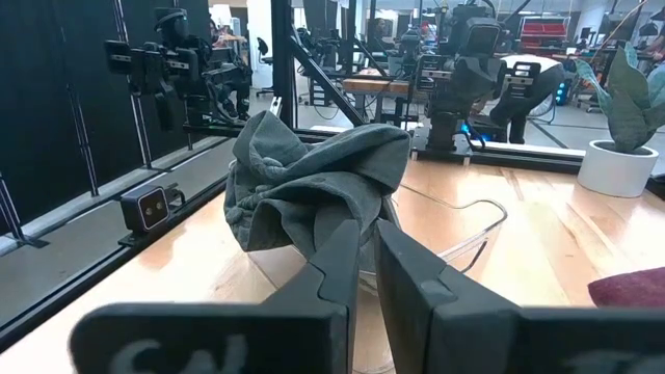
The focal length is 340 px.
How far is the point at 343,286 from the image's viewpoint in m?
0.066

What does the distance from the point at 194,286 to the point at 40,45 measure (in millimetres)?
2554

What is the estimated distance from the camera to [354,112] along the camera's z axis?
778 millimetres

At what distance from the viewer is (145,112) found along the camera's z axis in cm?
309.2

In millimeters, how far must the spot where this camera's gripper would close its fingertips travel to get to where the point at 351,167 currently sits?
137

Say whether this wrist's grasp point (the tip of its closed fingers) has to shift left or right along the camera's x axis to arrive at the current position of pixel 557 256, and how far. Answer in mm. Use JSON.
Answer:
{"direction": "right", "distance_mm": 283}

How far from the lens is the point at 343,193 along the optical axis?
0.203 meters

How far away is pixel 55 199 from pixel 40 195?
0.119 metres

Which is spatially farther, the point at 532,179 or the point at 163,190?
the point at 532,179

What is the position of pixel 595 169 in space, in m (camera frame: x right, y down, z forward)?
(0.493, -0.032, 0.622)

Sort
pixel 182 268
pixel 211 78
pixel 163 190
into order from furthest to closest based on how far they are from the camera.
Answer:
pixel 211 78
pixel 163 190
pixel 182 268

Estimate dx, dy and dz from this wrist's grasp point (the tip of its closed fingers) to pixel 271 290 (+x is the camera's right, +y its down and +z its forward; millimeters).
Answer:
(-71, 86, 234)

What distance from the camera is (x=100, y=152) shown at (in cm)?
269.1

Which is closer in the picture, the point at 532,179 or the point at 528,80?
the point at 528,80

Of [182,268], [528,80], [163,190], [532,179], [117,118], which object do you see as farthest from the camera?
[117,118]

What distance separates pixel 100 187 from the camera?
2.769 metres

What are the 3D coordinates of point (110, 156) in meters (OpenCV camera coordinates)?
(-1.848, -0.259, 2.804)

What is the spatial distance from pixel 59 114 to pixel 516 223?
9.301ft

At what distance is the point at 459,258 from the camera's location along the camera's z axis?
422mm

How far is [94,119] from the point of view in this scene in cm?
255.6

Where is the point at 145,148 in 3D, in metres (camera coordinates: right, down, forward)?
(-1.754, -0.371, 3.177)

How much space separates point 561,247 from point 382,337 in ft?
1.034

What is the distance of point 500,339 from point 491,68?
0.568 metres

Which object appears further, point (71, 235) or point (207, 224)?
point (71, 235)

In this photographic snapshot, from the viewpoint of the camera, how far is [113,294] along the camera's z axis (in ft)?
1.087

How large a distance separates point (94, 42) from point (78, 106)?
1.534 ft

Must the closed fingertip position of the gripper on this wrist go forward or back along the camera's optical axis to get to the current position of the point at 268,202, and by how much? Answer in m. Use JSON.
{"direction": "forward", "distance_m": 0.113}
